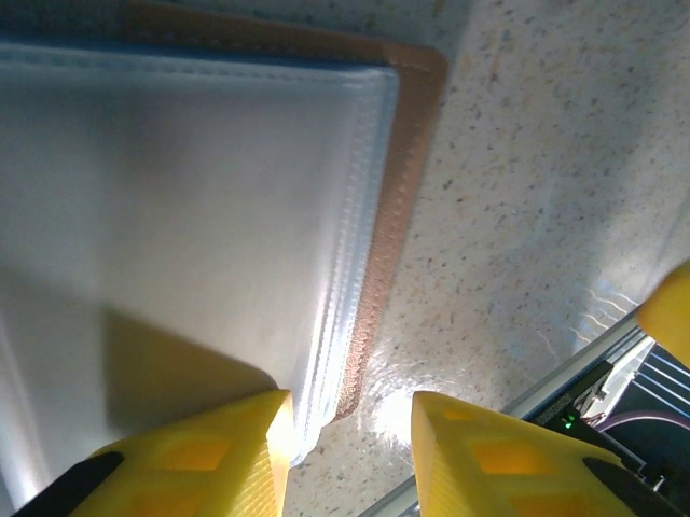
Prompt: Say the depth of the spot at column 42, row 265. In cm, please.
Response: roughly 6.1 centimetres

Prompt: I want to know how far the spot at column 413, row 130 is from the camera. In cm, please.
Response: roughly 9.7 centimetres

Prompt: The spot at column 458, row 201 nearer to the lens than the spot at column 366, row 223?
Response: no

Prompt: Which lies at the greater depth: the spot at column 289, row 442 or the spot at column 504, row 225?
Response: the spot at column 504, row 225

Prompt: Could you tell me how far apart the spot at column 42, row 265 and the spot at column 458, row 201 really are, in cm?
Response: roughly 10.0 centimetres

